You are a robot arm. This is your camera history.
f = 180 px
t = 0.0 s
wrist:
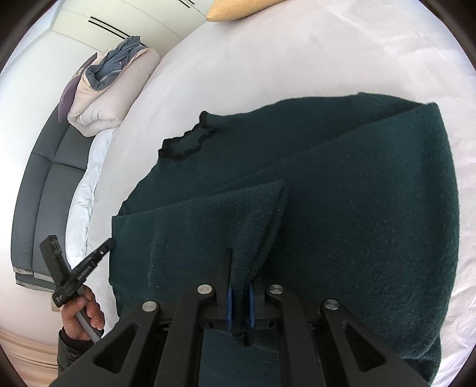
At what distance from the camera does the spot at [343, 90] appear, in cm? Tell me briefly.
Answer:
Maybe 11.8 cm.
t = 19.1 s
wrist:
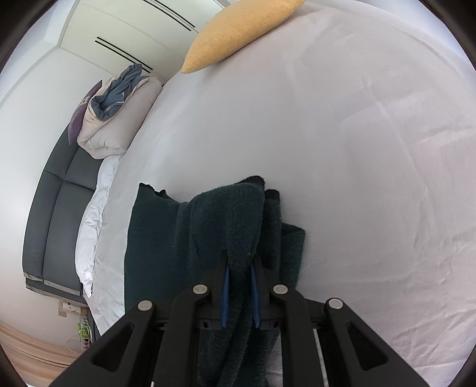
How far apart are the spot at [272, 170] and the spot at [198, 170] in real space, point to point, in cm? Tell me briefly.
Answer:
13.1 cm
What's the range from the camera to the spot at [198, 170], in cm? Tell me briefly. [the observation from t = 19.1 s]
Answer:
26.5 cm.
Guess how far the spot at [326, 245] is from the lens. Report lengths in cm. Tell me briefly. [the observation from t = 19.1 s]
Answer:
Close to 11.9 cm.
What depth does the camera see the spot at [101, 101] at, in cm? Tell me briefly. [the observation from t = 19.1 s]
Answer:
I'd say 75.9 cm.
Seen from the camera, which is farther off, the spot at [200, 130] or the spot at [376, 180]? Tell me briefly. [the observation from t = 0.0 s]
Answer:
The spot at [200, 130] is further away.
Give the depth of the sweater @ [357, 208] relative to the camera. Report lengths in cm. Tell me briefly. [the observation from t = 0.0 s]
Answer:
Close to 8.9 cm.
